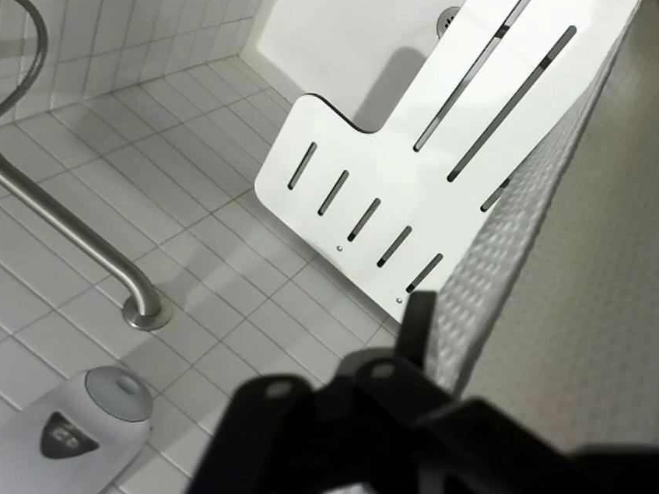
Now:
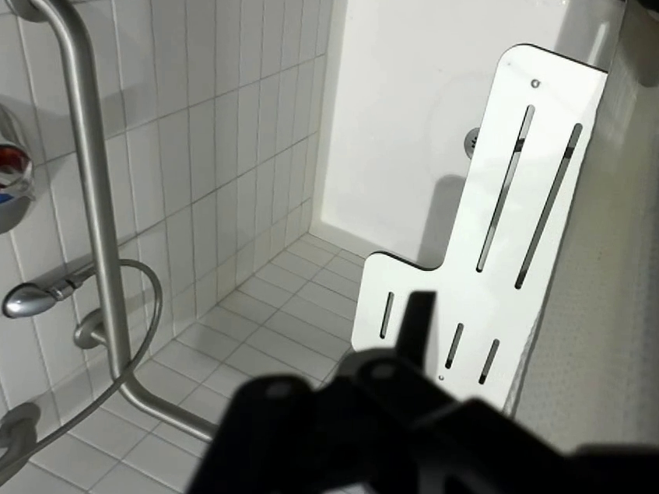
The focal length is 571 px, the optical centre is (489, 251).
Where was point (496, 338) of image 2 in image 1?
[409, 226]
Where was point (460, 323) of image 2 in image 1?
[378, 198]
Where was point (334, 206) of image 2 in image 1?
[274, 38]
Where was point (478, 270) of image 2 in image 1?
[414, 149]
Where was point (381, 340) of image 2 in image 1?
[289, 192]
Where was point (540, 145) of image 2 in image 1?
[526, 36]
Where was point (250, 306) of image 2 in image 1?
[150, 108]
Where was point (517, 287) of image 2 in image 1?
[448, 179]
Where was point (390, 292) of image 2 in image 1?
[314, 142]
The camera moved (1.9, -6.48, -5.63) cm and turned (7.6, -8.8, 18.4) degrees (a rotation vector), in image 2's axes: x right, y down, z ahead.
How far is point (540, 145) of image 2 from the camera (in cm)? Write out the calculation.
In image 1: (526, 36)
Lens distortion: small
Without the rotation = (526, 36) rotated by (-7.6, 8.8, -18.4) degrees = (554, 101)
Disparity in y = 101 - 145 = -44 px
Pixels from centre = 101 - 251 = -150 px
Depth = (focal length * move down - pixels from centre * move ahead) / disparity = (571 * (-6.48) - (-150) * (-5.63)) / (-44) = (-3700.08 - 844.5) / (-44) = -4544.58 / (-44) = 103.3 cm
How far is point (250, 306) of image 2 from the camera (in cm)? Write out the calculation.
In image 1: (150, 108)
Lens distortion: small
Without the rotation = (150, 108) rotated by (-7.6, 8.8, -18.4) degrees = (248, 283)
Disparity in y = 283 - 306 = -23 px
Pixels from centre = 283 - 251 = 32 px
Depth = (focal length * move down - pixels from centre * move ahead) / disparity = (571 * (-6.48) - 32 * (-5.63)) / (-23) = (-3700.08 - (-180.16)) / (-23) = -3519.92 / (-23) = 153.0 cm
